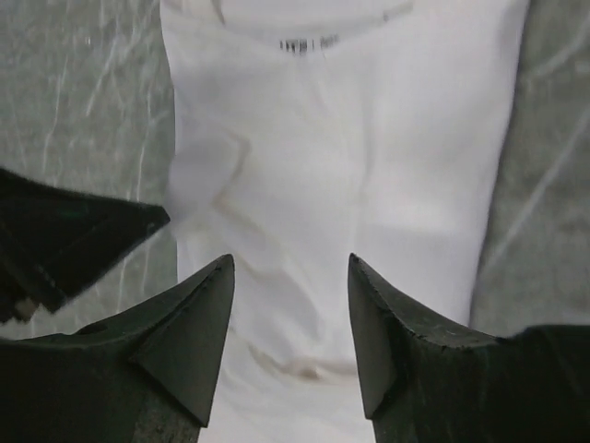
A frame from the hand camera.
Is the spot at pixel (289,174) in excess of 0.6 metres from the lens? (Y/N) N
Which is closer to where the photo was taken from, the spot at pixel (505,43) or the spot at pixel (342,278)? spot at pixel (505,43)
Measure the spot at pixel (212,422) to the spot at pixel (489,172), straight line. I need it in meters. 0.35
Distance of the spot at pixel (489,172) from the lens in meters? 0.22
